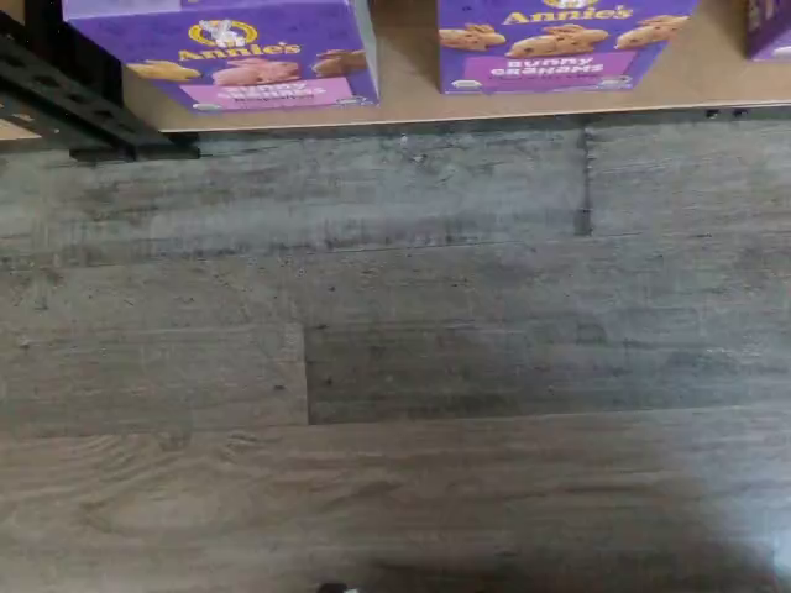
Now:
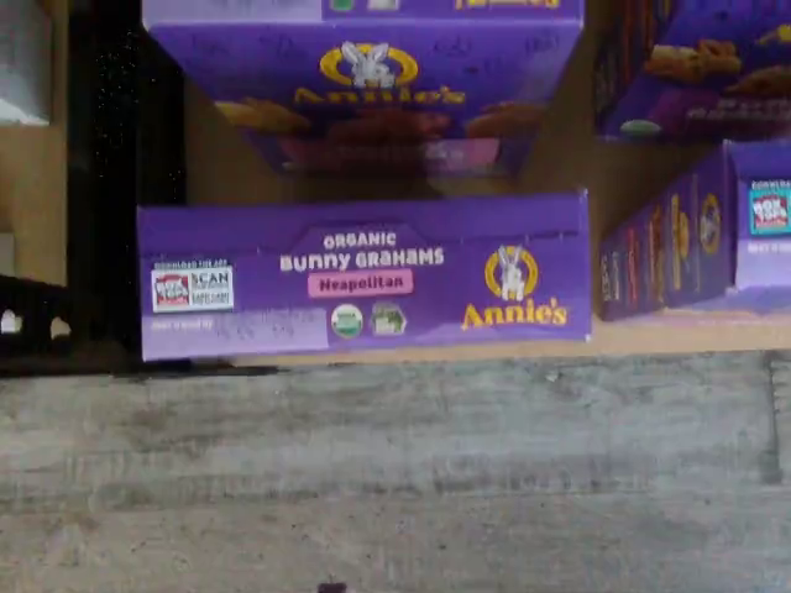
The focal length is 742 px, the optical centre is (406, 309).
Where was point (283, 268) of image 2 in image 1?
out of view
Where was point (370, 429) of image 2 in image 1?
[275, 201]
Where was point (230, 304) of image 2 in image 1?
out of view
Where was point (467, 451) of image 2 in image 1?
[352, 216]
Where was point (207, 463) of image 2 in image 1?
[146, 229]
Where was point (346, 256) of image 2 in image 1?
out of view
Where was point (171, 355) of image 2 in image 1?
[82, 16]
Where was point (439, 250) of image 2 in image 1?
out of view
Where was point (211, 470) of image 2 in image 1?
[150, 234]
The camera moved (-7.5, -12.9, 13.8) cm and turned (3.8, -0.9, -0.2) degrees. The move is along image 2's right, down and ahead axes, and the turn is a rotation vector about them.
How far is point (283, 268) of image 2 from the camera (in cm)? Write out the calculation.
In image 1: out of view, so can't triangulate
Estimated depth: about 22.4 cm
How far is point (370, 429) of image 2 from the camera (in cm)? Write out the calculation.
In image 1: (275, 201)
Lens distortion: small
Corrected for the turn = (275, 201) rotated by (-3.8, 0.9, 0.2) degrees = (288, 251)
Shift in y = 251 - 429 = -178 px
Pixels from centre = 251 - 309 = -58 px
Depth = (focal length * move down - pixels from centre * move ahead) / shift = (742 * (-12.9) - (-58) * 13.8) / (-178) = (-9571.8 - (-800.4)) / (-178) = -8771.4 / (-178) = 49.3 cm
